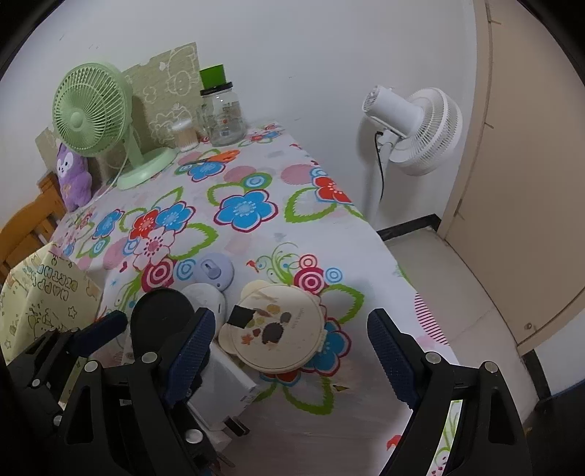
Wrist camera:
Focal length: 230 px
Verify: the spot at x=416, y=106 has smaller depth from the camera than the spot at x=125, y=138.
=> no
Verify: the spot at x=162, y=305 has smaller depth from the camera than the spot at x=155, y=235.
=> yes
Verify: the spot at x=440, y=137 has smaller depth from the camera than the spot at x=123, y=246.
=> no
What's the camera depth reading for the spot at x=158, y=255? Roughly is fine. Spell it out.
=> twenty-four centimetres
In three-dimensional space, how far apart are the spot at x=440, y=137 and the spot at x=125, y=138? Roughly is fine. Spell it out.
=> seventy-three centimetres
